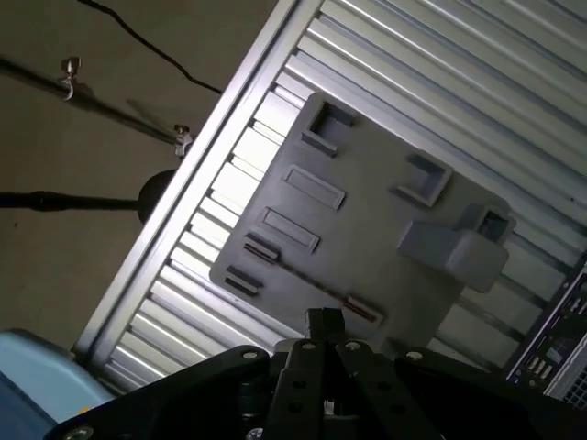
(1) Say whether the spot at pixel (92, 81) is located less than 60 cm from the camera that shot this. (yes/no)
Solution: no
(2) Less than 20 cm between the lens and the spot at pixel (71, 406)? (yes/no)
Solution: no
(3) Depth to the spot at pixel (375, 385), please. Give it in centimeters.
Solution: 9.2 cm
(4) i need the depth for the spot at pixel (368, 185)
Give it in centimeters.
Solution: 33.8 cm
